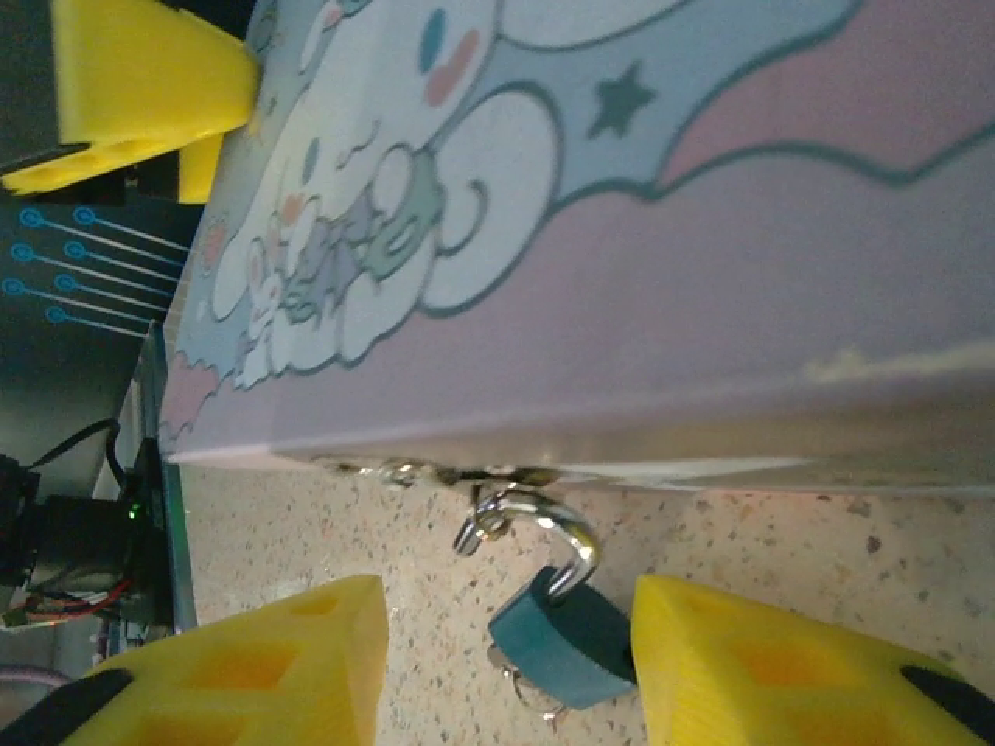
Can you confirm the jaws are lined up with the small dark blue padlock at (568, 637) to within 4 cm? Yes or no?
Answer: yes
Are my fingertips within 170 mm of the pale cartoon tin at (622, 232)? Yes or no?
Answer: yes
